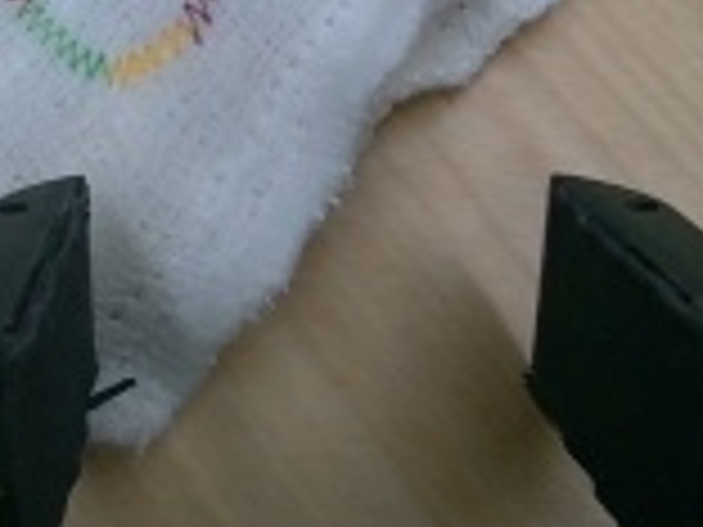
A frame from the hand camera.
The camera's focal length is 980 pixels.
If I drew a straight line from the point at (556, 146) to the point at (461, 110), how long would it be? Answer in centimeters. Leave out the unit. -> 1.2
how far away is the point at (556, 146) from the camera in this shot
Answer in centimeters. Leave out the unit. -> 12.4
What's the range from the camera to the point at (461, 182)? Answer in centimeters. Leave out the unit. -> 12.1
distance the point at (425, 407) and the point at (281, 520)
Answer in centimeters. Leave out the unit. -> 2.0
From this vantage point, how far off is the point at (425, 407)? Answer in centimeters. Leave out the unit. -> 11.3
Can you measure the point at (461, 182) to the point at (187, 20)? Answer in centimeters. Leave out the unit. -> 4.0
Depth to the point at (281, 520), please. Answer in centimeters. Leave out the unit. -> 10.7
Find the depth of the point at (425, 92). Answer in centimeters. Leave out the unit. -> 12.4
